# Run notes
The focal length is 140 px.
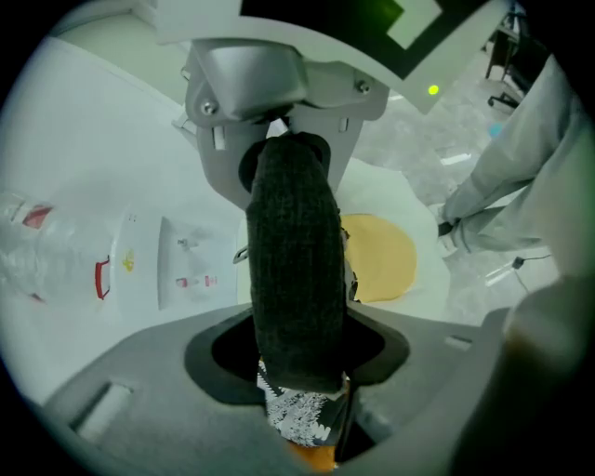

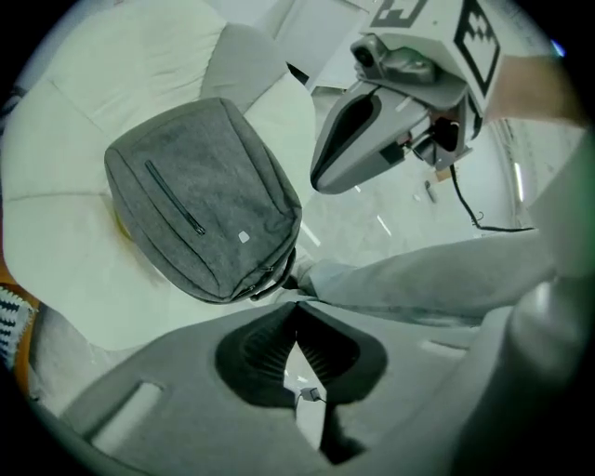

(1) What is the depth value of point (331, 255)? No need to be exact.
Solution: 643mm
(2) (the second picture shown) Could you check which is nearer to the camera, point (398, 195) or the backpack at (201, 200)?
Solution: The backpack at (201, 200)
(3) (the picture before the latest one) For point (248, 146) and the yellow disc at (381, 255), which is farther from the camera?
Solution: The yellow disc at (381, 255)
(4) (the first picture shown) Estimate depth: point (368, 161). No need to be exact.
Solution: 780mm
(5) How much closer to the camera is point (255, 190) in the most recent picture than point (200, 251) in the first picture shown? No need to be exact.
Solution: 123mm
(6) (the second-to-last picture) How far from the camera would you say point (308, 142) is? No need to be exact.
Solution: 84mm
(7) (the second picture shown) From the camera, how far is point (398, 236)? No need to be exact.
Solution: 973mm
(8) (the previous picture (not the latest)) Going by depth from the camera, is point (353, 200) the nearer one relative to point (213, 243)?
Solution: No
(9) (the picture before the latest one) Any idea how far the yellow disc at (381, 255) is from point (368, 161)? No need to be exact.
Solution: 635mm
